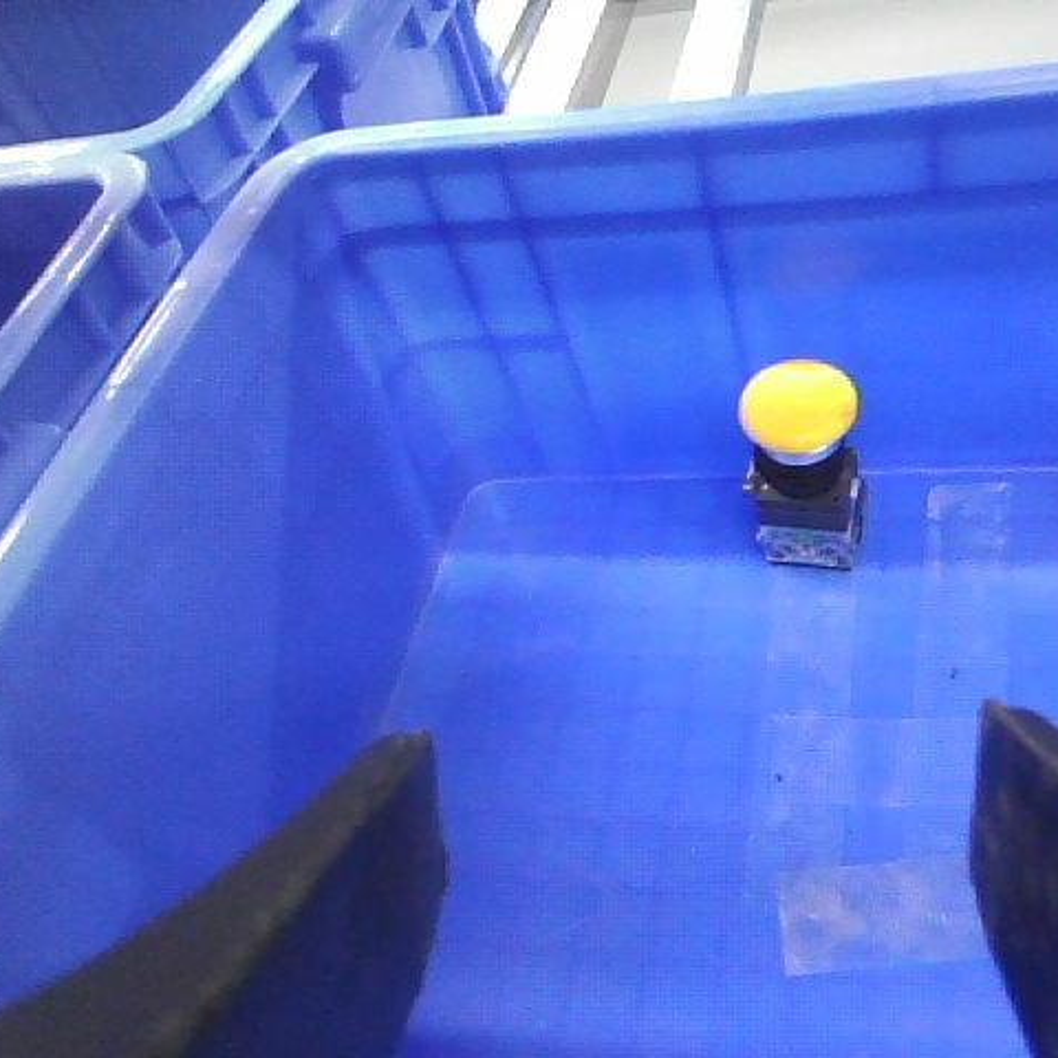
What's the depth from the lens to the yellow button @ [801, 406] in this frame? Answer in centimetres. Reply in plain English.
The depth of the yellow button @ [801, 406] is 35 cm.
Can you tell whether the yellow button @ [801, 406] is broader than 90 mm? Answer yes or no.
no
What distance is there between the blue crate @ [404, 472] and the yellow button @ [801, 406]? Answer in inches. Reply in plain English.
distance from the blue crate @ [404, 472] to the yellow button @ [801, 406] is roughly 6 in
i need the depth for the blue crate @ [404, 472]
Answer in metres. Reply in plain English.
The range from the camera to the blue crate @ [404, 472] is 0.42 m.
